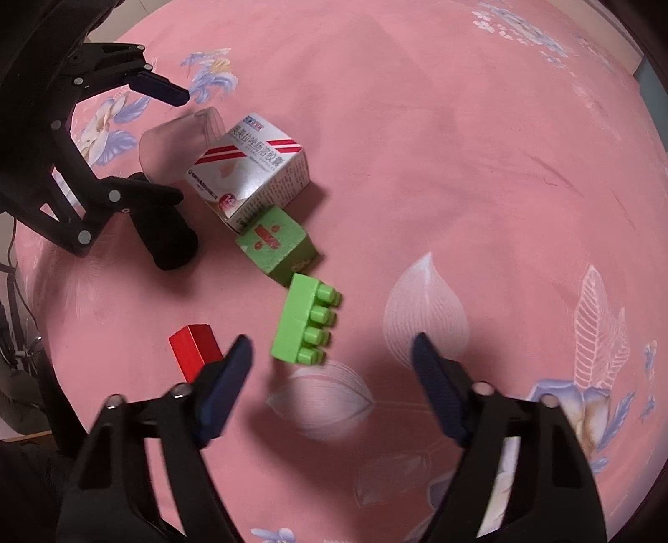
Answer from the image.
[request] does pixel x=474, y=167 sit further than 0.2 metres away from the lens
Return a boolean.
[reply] False
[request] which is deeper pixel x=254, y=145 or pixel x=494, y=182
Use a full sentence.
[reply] Of the two, pixel x=254, y=145 and pixel x=494, y=182, the farther is pixel x=494, y=182.
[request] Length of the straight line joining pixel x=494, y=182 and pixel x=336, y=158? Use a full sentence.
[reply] Pixel x=336, y=158 lies at a distance from pixel x=494, y=182 of about 0.107 metres.
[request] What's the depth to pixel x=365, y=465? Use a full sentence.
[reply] In this image, the depth of pixel x=365, y=465 is roughly 0.112 metres.
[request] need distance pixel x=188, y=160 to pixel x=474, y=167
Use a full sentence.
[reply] The actual distance between pixel x=188, y=160 and pixel x=474, y=167 is close to 0.189 metres.
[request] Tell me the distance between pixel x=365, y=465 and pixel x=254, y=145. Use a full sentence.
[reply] The Euclidean distance from pixel x=365, y=465 to pixel x=254, y=145 measures 0.181 metres.
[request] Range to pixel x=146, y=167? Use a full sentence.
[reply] The distance from the camera to pixel x=146, y=167 is 0.125 metres.
